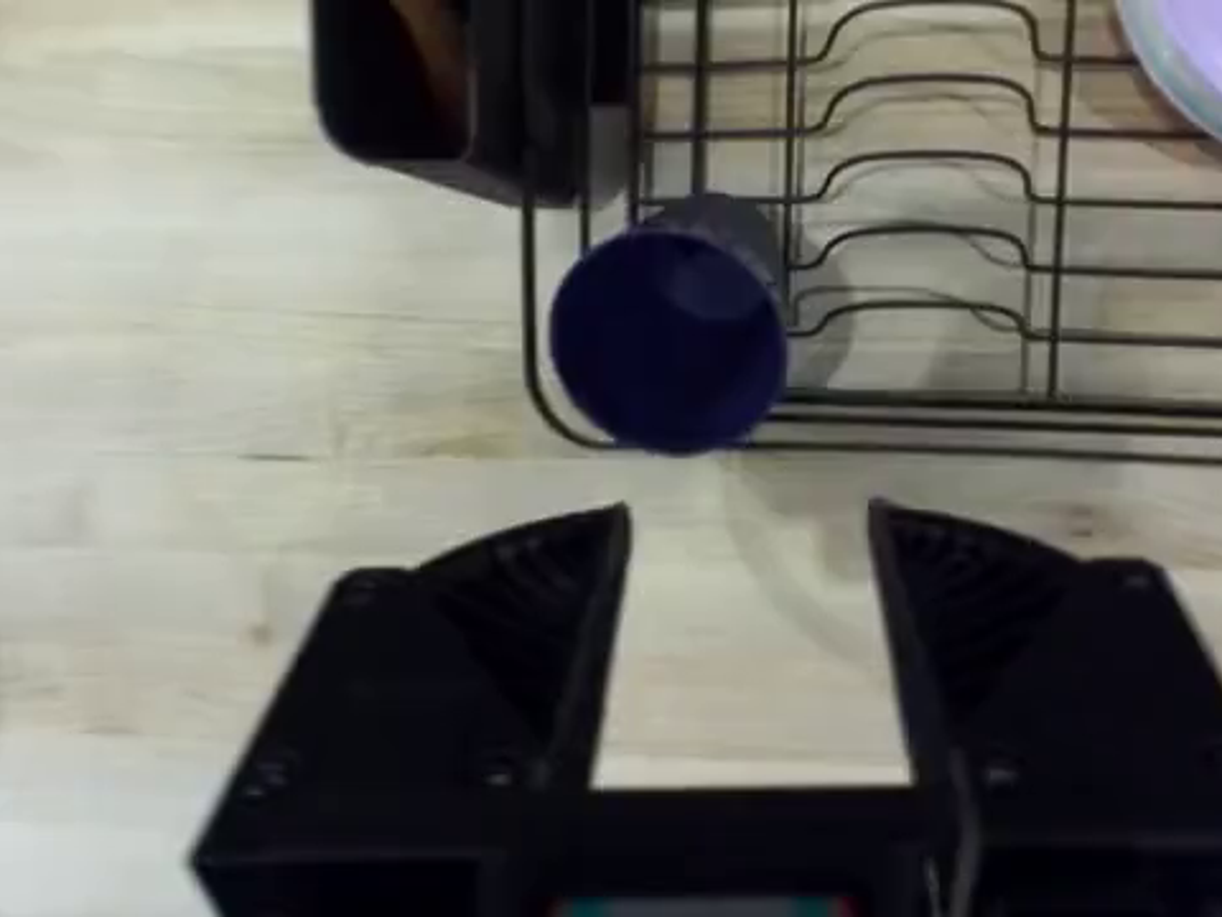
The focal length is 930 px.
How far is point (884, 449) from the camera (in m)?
0.40
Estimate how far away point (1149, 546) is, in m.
0.40
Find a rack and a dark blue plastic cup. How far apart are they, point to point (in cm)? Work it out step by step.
Rack: at (1078, 291), depth ~ 38.7 cm
Dark blue plastic cup: at (665, 314), depth ~ 37.6 cm
Offset in the image plane ~ 17.1 cm
Depth offset = 38.7 - 37.6 = 1.1 cm
Distance = sqrt(offset in the image plane**2 + depth offset**2) = sqrt(17.1**2 + 1.1**2) = 17.1 cm
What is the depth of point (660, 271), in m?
0.37
